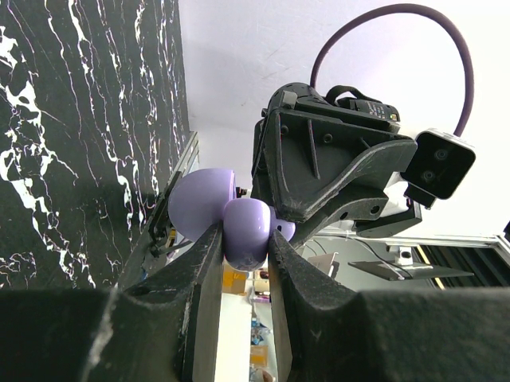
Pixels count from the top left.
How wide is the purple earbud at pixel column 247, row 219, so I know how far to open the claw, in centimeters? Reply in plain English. The purple earbud at pixel column 247, row 219 is approximately 2.0 centimetres in width.
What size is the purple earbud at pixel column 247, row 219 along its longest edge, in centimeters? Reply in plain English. The estimated length of the purple earbud at pixel column 247, row 219 is 3.3 centimetres.
